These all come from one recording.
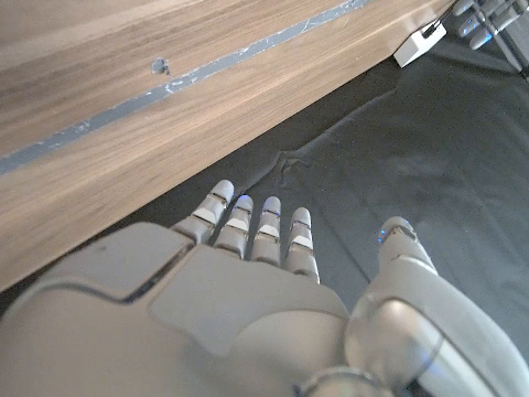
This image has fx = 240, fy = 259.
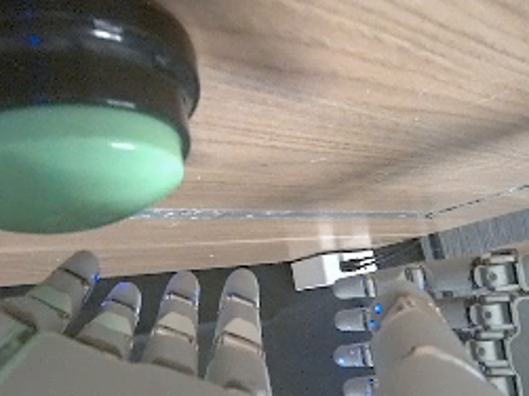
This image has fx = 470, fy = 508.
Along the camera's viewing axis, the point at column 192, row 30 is 5.3 inches out.
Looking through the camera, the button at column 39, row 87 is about 4.1 inches away.
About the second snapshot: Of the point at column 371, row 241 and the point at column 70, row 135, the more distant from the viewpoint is the point at column 371, row 241.
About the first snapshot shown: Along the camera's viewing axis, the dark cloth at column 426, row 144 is 24.2 inches out.
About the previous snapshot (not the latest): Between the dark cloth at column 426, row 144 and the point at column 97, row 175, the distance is 27.6 inches.
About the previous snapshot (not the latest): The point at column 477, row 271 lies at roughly 21.7 inches from the camera.
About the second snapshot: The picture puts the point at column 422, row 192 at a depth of 17.2 inches.
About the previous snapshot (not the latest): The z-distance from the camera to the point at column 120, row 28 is 6.8 inches.
